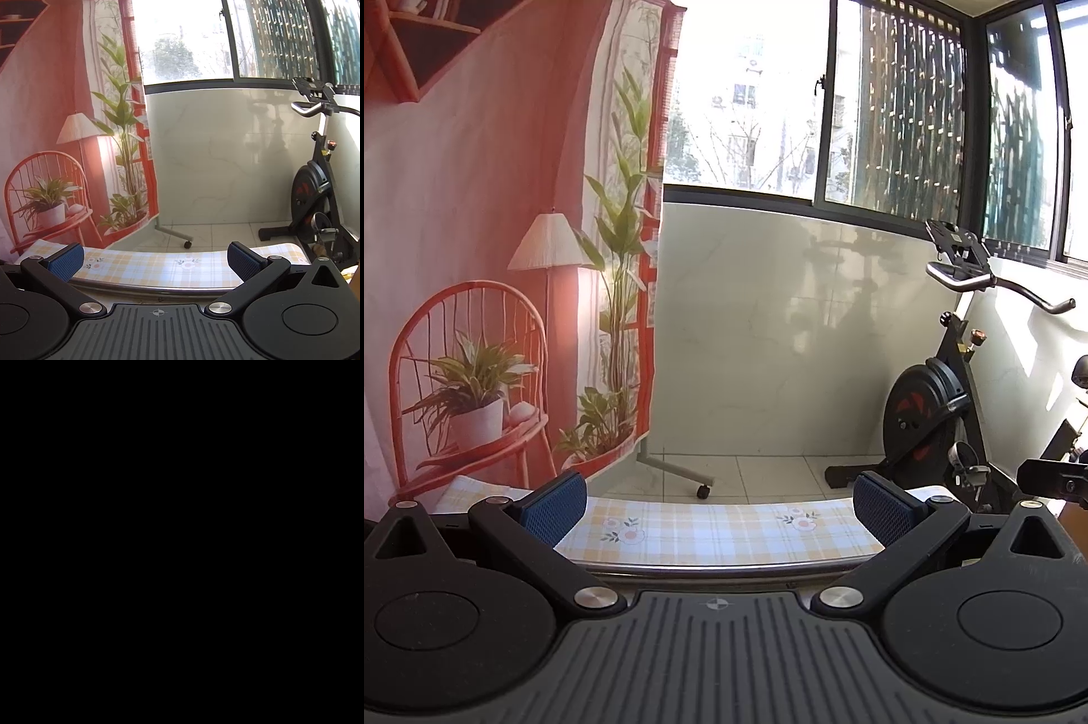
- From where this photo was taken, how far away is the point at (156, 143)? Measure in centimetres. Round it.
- 147 cm
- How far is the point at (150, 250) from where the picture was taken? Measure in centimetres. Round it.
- 137 cm
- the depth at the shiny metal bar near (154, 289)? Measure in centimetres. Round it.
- 46 cm
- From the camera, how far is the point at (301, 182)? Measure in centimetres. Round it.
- 123 cm
